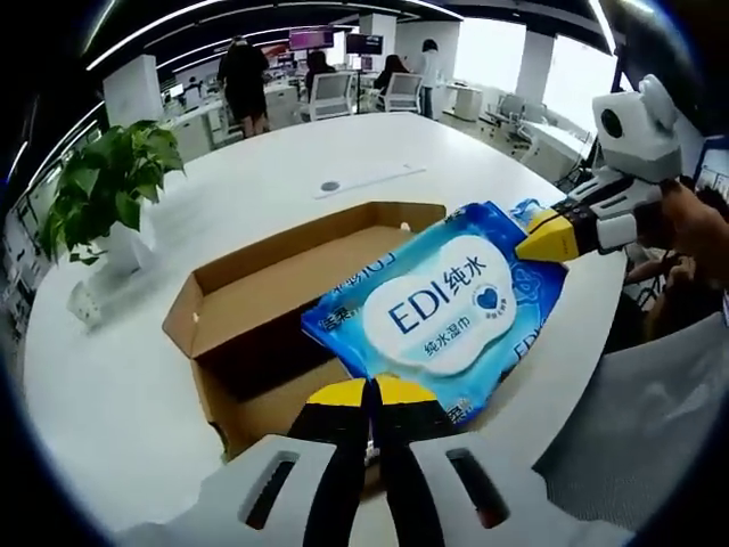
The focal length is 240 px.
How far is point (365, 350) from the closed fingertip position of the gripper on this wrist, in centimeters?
0.9

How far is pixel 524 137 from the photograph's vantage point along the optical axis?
296.1 cm

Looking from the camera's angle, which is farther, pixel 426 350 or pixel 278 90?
pixel 278 90

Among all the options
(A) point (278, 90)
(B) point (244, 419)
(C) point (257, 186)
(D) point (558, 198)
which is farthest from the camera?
(A) point (278, 90)

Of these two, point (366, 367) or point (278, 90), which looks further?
point (278, 90)

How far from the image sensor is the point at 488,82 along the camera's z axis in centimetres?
343.8

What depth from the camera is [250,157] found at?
0.633m

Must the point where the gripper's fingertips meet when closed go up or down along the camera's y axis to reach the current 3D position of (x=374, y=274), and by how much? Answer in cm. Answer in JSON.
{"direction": "up", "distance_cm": 4.9}

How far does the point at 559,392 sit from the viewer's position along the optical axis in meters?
0.222

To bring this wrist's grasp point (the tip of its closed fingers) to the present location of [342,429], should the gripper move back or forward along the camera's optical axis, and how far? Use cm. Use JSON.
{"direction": "back", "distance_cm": 5.7}

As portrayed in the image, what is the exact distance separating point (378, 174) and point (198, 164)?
26.77 inches

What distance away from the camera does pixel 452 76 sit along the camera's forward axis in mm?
3797

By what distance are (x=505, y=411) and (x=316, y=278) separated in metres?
0.271

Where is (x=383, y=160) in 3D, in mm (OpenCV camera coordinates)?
(29, -301, 598)

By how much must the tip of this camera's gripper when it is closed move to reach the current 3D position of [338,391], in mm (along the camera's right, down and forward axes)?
(-12, 0, -31)

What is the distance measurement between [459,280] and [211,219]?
50.4cm

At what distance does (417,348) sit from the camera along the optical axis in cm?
13.1

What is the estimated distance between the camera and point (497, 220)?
6.53 inches

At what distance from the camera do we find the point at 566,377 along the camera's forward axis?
23.5 centimetres

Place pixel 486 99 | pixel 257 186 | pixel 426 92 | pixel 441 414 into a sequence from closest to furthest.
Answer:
pixel 441 414, pixel 257 186, pixel 426 92, pixel 486 99

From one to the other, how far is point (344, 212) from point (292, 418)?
0.292 meters

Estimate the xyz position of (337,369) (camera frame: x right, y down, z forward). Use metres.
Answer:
(-0.039, 0.108, 0.251)

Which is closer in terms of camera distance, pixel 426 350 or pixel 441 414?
pixel 441 414

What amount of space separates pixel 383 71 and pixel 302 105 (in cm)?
116.8

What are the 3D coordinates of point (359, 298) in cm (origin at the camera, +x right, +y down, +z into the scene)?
(-0.8, 1.6, 14.7)

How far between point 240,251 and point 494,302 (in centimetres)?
30.7

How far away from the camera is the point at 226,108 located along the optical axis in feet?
6.361
